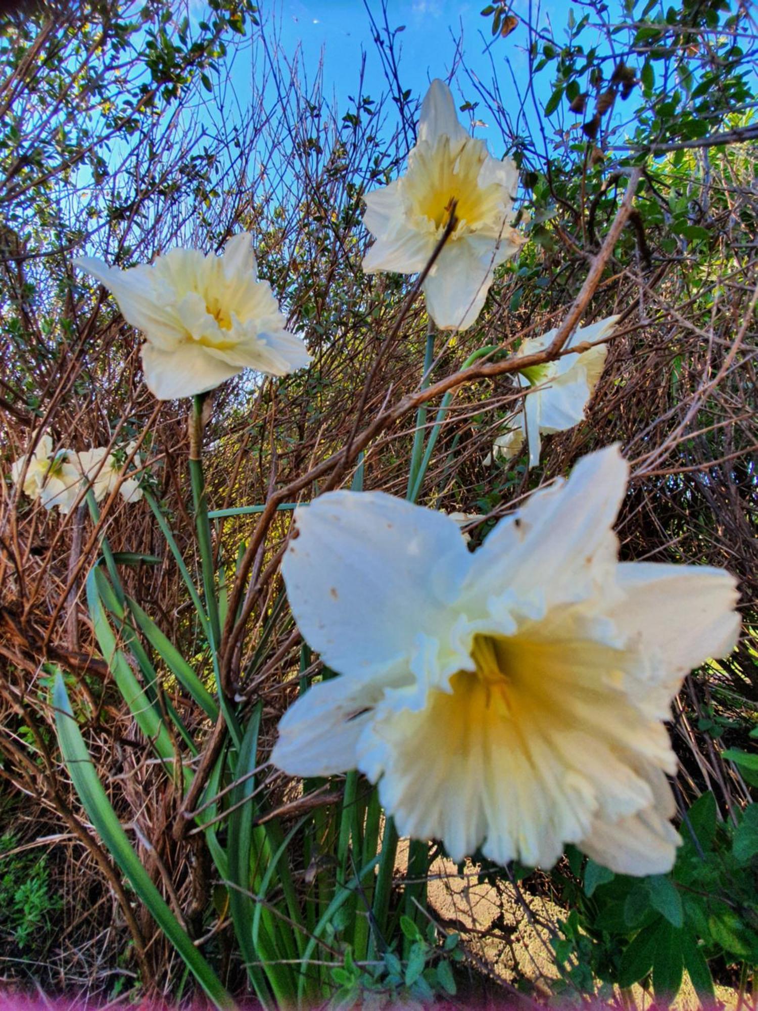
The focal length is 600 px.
Side to side, the width of the yellow center of flower located at x=452, y=186 is about 1.8 inches.
